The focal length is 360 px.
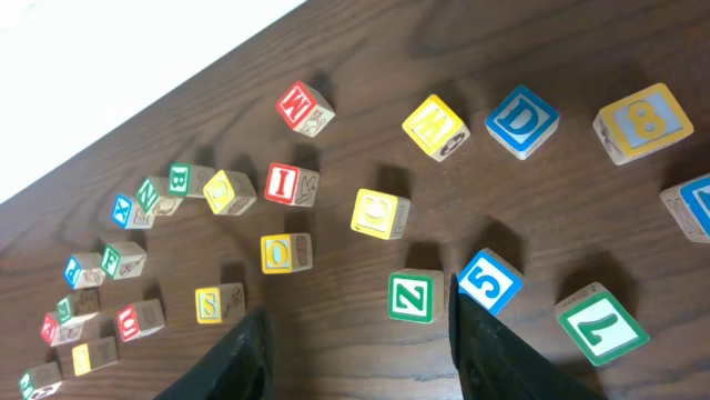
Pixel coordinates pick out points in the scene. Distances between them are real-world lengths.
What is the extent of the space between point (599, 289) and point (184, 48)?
39.2 cm

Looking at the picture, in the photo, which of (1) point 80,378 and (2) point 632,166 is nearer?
(2) point 632,166

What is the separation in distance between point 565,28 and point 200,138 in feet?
1.10

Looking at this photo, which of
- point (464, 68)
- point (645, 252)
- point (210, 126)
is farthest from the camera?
point (210, 126)

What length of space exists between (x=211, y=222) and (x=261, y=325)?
0.990 ft

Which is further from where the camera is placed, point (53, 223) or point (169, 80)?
point (53, 223)

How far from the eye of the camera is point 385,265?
0.28 meters

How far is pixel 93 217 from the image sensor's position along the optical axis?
1.504ft

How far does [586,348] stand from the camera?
0.19m

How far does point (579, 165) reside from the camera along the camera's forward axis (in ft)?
0.73

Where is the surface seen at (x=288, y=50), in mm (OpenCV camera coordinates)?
(-58, -137, 333)

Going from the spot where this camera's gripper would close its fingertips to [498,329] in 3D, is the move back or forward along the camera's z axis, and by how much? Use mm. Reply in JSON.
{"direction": "back", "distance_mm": 23}

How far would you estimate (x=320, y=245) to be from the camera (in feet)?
0.99

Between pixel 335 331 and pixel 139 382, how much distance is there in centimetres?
26.4

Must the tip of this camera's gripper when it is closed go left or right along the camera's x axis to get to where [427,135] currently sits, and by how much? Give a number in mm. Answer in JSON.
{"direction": "right", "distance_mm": 50}

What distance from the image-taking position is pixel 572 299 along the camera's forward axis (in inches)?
8.12

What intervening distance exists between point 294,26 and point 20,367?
2.006 feet

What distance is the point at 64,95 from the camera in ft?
1.23

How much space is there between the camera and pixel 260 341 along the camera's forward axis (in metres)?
0.08

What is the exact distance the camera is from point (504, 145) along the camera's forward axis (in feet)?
0.76

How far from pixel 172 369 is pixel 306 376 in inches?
6.66

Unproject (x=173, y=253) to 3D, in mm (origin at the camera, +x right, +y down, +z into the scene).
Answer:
(-191, 59, 384)

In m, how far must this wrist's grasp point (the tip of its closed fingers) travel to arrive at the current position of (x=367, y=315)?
0.19

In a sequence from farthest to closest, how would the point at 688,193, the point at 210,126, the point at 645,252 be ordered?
the point at 210,126, the point at 645,252, the point at 688,193

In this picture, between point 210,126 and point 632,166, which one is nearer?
point 632,166

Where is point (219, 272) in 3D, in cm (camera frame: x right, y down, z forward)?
(-13.0, 7.3, 35.3)

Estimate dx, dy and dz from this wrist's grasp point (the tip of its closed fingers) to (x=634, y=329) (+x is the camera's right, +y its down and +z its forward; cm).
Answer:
(14.5, 3.2, 8.8)
